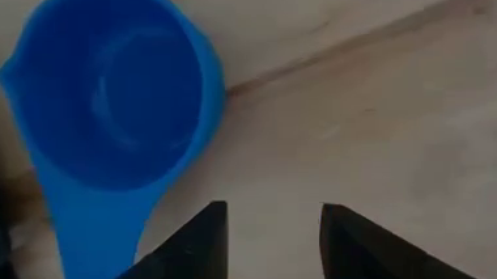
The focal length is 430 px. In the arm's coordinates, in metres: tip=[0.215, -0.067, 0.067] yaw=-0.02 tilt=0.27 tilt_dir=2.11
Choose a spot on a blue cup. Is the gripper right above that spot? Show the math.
Blue cup: pixel (111, 79)
Where the gripper would land: (288, 168)
Gap right in the image ≈ -0.082 m
Gap up in the image ≈ 0.041 m
Image right, in the arm's axes = (cos(yaw), sin(yaw)) = (cos(-0.02), sin(-0.02)) = (1.000, -0.020)
Image up, in the arm's axes = (-sin(yaw), cos(yaw)) = (0.020, 1.000)
Move = gap right * image right + gap up * image up = -0.082 * (1.000, -0.020) + 0.041 * (0.020, 1.000) = (-0.081, 0.043) m
Target = tip + move = (0.215, -0.067) + (-0.081, 0.043) = (0.134, -0.024) m
Distance to move = sqrt((-0.081)^2 + 0.043^2) = 0.092 m
Lined up (within 0.02 m)? 0.092 >= 0.02, so no
